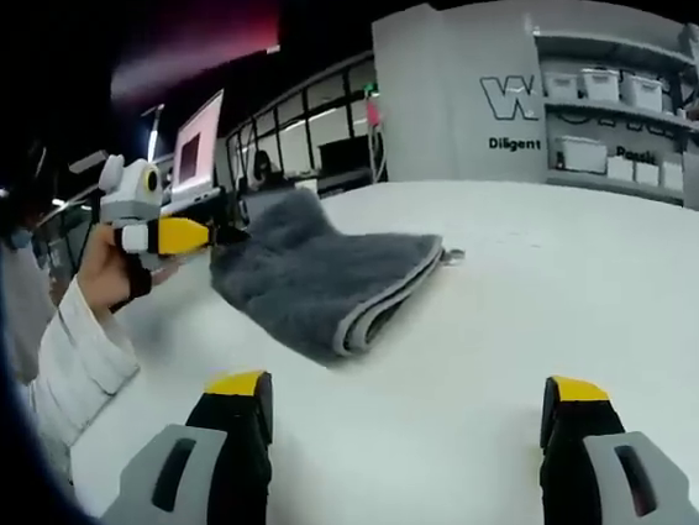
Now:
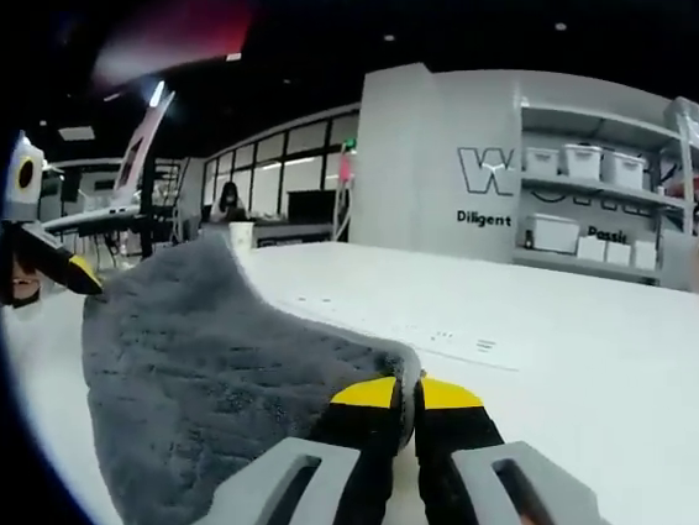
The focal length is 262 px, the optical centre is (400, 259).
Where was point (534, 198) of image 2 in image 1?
[560, 120]
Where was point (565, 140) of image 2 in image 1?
[581, 64]
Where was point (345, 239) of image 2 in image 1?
[385, 179]
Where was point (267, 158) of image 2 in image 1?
[289, 119]
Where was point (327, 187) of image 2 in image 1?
[358, 133]
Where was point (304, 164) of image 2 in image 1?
[328, 116]
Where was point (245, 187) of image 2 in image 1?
[273, 151]
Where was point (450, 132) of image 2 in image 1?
[469, 65]
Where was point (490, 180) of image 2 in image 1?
[516, 107]
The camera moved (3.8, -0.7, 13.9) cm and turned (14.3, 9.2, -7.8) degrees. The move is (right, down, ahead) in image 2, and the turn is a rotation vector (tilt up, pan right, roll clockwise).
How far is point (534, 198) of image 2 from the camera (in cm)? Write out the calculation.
Match in image 1: (560, 120)
Lens distortion: too large to triangulate
Depth ≈ 215.5 cm
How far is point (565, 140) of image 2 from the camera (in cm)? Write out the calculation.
Match in image 1: (581, 64)
Lens distortion: too large to triangulate
Depth ≈ 189.2 cm
